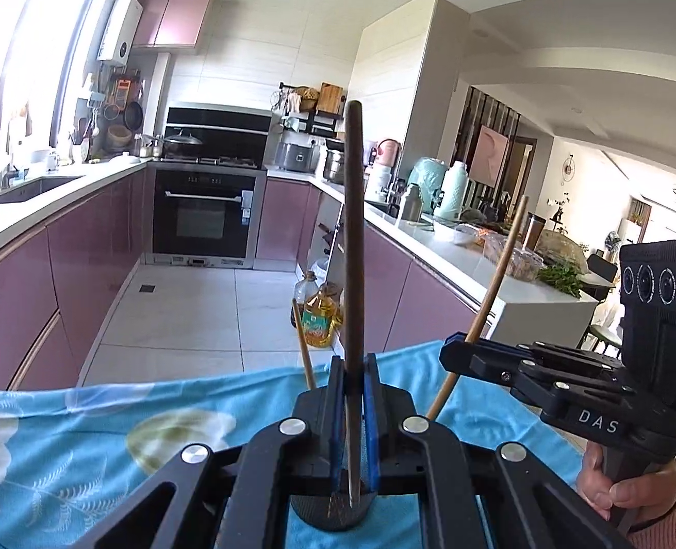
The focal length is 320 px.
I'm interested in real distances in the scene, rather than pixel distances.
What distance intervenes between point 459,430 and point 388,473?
0.397 metres

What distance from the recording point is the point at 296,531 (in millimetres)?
225

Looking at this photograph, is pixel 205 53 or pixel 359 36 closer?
pixel 205 53

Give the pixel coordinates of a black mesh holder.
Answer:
(330, 513)

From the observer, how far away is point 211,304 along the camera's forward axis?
6.196 feet

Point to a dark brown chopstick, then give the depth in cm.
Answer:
(353,239), 10.1 cm

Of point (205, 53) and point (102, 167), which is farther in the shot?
point (205, 53)

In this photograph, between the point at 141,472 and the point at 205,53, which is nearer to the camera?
the point at 141,472

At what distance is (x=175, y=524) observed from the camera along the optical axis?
4.2 centimetres

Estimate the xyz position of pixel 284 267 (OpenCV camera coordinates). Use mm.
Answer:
(-429, -55, 2547)

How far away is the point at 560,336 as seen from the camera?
2.750 feet

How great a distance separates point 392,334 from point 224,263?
5.432 ft

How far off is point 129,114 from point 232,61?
978 mm

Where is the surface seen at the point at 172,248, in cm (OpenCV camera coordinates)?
(-125.7, -20.5, 217.7)

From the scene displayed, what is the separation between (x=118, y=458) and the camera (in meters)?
0.233

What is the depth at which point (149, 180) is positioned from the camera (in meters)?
1.891

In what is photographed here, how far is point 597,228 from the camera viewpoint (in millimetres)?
3420

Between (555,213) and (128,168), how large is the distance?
5.158m

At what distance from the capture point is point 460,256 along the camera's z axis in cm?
95.1

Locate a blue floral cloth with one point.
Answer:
(64,441)
